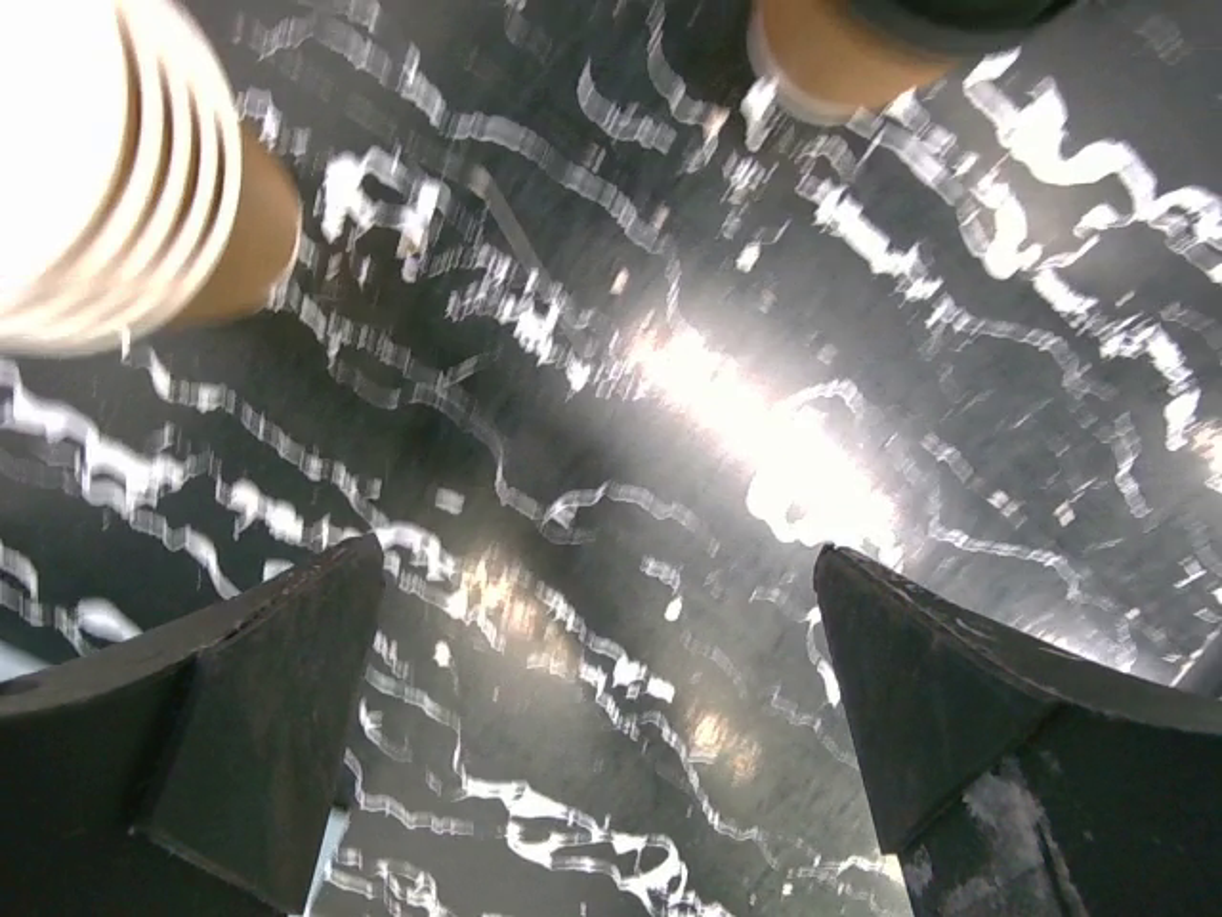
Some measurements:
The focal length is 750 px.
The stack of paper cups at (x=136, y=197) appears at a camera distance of 5.5 in.
